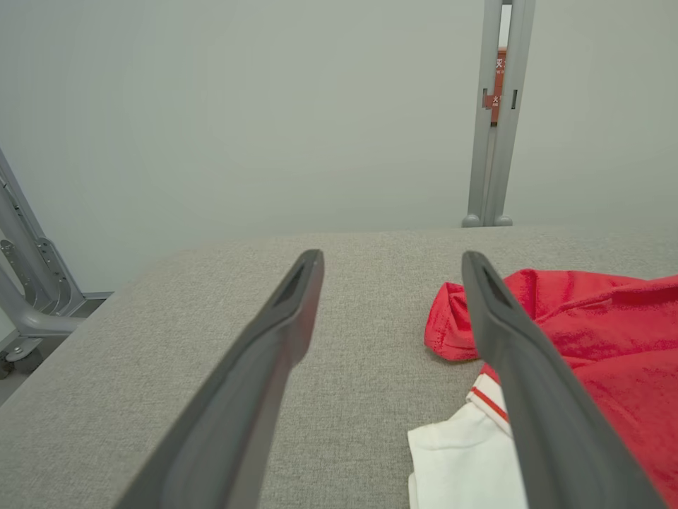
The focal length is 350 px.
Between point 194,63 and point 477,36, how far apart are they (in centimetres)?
50.8

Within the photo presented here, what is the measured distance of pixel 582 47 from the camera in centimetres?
53.3

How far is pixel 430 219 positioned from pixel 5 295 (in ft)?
3.054

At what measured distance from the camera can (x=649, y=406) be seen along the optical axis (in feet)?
0.544

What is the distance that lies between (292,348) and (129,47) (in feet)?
2.505

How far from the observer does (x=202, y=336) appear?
0.315 metres

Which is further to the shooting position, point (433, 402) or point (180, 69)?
point (180, 69)

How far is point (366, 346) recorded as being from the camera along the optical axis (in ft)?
0.901

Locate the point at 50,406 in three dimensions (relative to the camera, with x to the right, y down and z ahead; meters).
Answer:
(-0.216, 0.115, 0.281)

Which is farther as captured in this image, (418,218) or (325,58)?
(418,218)

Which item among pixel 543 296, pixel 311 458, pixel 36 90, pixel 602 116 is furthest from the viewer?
pixel 36 90

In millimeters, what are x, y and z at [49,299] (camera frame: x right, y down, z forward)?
(-720, 111, 931)

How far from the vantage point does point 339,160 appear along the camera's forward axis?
2.302ft

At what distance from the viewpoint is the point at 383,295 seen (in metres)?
0.324

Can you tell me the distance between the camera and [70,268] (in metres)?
0.907

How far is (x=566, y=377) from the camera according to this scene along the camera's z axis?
0.063m

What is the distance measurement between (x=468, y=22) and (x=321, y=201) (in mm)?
432

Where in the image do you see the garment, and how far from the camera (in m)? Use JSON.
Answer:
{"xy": [665, 375], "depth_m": 0.165}
